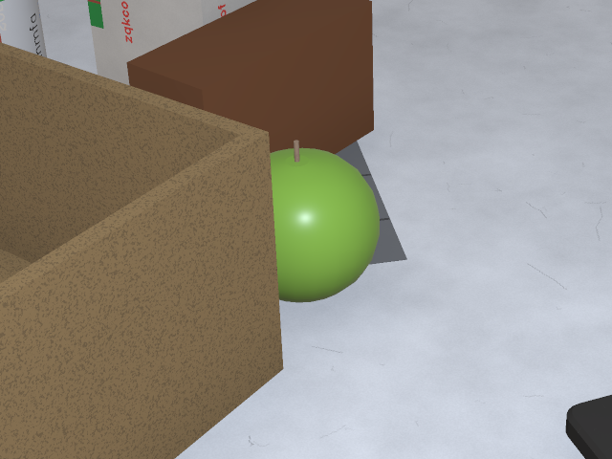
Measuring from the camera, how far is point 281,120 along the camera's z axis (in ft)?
2.349

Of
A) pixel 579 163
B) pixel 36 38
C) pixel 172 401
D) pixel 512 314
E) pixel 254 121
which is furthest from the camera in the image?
pixel 36 38

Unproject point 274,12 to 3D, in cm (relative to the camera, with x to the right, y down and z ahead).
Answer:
(-1.7, -11.9, 73.6)

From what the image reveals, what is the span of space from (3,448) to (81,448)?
4.1cm

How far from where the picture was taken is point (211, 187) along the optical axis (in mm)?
517

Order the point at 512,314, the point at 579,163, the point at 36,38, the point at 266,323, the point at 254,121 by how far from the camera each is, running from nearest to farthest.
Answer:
the point at 266,323, the point at 512,314, the point at 254,121, the point at 579,163, the point at 36,38

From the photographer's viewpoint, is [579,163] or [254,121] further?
[579,163]

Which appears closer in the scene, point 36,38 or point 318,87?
point 318,87

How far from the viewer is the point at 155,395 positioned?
528 mm

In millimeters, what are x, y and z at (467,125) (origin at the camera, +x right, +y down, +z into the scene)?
(95, -61, 788)

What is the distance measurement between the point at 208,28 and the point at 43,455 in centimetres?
30.7

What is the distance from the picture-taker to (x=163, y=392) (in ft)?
1.745

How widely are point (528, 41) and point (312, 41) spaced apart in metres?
0.223

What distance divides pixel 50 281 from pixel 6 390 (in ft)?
0.132

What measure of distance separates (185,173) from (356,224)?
12.2 cm

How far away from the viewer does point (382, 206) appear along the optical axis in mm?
714

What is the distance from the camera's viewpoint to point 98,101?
1.909 feet

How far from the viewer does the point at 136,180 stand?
590 millimetres

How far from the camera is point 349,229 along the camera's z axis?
1.988 feet

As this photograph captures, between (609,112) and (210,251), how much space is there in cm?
35.3

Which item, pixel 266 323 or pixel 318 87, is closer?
pixel 266 323

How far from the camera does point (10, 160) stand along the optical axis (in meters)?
0.645

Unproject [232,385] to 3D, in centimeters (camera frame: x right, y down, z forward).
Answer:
(-3.1, 6.7, 57.1)
